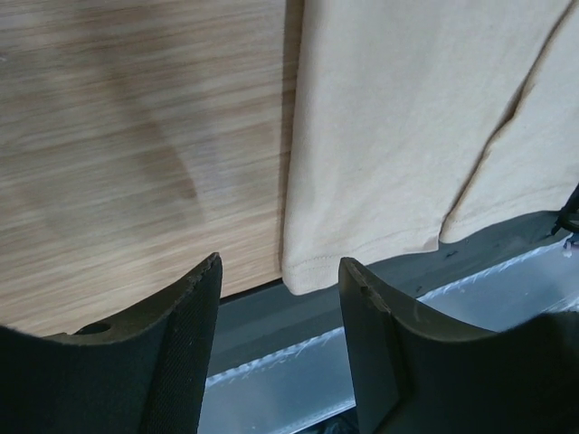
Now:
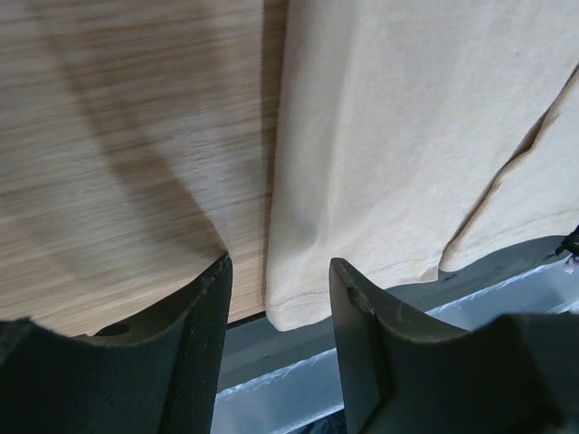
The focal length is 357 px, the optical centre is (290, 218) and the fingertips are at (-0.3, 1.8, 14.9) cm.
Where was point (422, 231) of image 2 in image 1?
[422, 198]
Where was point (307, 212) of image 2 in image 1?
[320, 172]
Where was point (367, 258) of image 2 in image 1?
[373, 223]
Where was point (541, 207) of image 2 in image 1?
[531, 180]
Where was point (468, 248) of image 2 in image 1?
[464, 218]
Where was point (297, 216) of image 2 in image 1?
[311, 175]
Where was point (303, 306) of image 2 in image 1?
[316, 269]
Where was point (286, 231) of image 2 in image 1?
[301, 190]
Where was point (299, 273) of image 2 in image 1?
[313, 235]
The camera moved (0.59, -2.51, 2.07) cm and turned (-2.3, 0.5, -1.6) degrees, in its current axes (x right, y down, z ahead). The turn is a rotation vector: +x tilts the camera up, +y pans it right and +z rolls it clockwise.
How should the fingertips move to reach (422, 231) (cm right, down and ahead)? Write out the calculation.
Match in image 1: (422, 198)
Lens distortion: small
Without the rotation = (422, 198) rotated by (2.3, -0.5, 1.6) degrees = (420, 187)
Shift in y = 187 - 231 = -44 px
Pixels from centre = 187 - 218 = -31 px
Depth = (focal length * move down - pixels from centre * move ahead) / shift = (357 * (-2.51) - (-31) * 2.07) / (-44) = (-896.07 - (-64.17)) / (-44) = -831.9 / (-44) = 18.9 cm
Right of the camera = (x - centre x) * depth / focal length = (422 - 290) * 18.9 / 357 = 7.0 cm
Down from the camera = (y - centre y) * depth / focal length = (231 - 218) * 18.9 / 357 = 0.7 cm
From the fingertips = (right, down, depth) - fingertips = (7.0, 0.7, 18.9) - (-0.3, 1.8, 14.9) = (7.3, -1.1, 4.0) cm
Is that point where the fingertips would close? no
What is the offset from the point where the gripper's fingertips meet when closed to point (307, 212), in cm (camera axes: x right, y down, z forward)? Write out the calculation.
Match in image 1: (320, 172)
Lens distortion: small
Without the rotation = (320, 172) rotated by (2.3, -0.5, 1.6) degrees = (319, 158)
Shift in y = 158 - 212 = -54 px
Pixels from centre = 158 - 218 = -60 px
Depth = (focal length * move down - pixels from centre * move ahead) / shift = (357 * (-2.51) - (-60) * 2.07) / (-54) = (-896.07 - (-124.2)) / (-54) = -771.87 / (-54) = 14.3 cm
Right of the camera = (x - centre x) * depth / focal length = (307 - 290) * 14.3 / 357 = 0.7 cm
Down from the camera = (y - centre y) * depth / focal length = (212 - 218) * 14.3 / 357 = -0.2 cm
From the fingertips = (right, down, depth) - fingertips = (0.7, -0.2, 14.3) - (-0.3, 1.8, 14.9) = (1.0, -2.0, -0.6) cm
Is that point where the fingertips would close? no
